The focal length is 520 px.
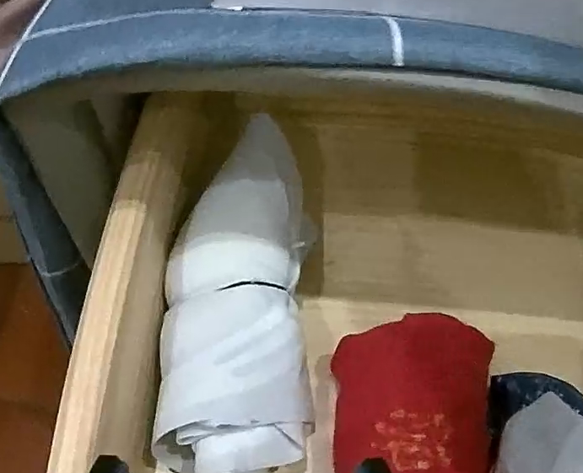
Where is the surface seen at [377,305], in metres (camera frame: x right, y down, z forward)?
(0.043, 0.034, 0.257)

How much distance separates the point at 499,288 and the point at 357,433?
12.6cm

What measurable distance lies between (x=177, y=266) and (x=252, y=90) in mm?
94

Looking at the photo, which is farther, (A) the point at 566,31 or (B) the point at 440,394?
(B) the point at 440,394

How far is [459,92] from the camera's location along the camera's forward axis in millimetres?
149

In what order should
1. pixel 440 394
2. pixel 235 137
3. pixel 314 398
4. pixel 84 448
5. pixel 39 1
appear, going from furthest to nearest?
pixel 39 1
pixel 235 137
pixel 314 398
pixel 440 394
pixel 84 448

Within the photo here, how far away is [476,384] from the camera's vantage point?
0.647 ft

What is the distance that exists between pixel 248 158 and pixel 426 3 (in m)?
0.121

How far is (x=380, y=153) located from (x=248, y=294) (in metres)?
0.148

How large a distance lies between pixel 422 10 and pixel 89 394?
0.167 m

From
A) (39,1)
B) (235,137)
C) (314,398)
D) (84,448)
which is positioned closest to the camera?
(84,448)

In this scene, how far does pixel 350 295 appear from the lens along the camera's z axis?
25.9 centimetres

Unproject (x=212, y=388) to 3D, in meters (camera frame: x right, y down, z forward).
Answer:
(-0.029, 0.056, 0.184)

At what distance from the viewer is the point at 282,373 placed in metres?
0.195

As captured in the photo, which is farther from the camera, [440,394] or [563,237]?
[563,237]

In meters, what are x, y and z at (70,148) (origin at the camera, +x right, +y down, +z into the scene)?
(-0.086, -0.037, 0.192)

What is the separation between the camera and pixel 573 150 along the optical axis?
0.315 meters

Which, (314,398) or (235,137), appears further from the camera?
(235,137)

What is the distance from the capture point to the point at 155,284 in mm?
210

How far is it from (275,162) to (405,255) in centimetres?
8.6

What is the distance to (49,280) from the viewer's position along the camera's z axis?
0.249 metres

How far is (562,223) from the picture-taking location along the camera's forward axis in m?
0.291

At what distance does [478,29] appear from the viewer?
15.4 centimetres
